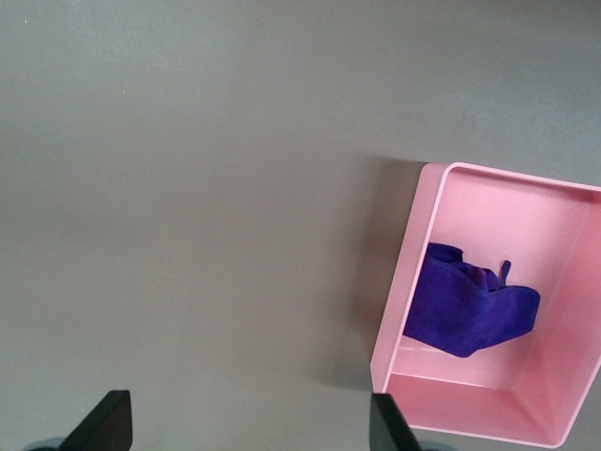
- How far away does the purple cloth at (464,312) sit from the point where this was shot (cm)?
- 51.3 cm
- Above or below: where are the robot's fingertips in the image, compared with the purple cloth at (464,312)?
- below
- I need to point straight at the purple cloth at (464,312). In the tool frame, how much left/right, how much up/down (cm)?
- 24.5 cm right and 5.5 cm down
